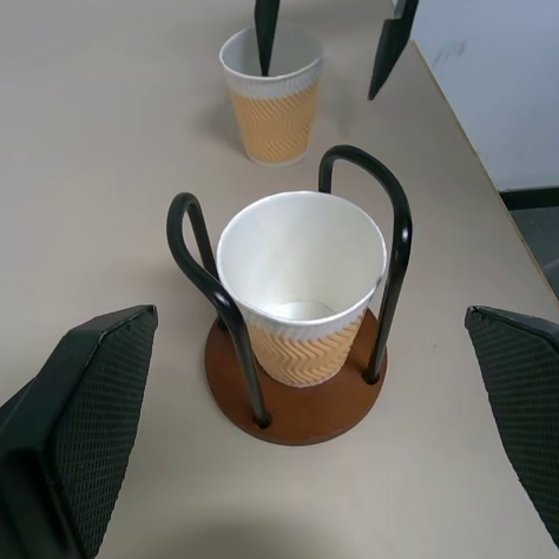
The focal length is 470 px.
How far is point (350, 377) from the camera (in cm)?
25.8
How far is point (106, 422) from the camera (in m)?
0.077
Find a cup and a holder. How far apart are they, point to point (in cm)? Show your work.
Cup: pixel (276, 105), depth ≈ 32.0 cm
Holder: pixel (278, 413), depth ≈ 24.9 cm
Difference across the image ≈ 19.3 cm
Depth difference = 32.0 - 24.9 = 7.1 cm
Distance = √(difference across the image² + depth difference²) = √(19.3² + 7.1²) = 20.6 cm
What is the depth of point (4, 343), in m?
0.302
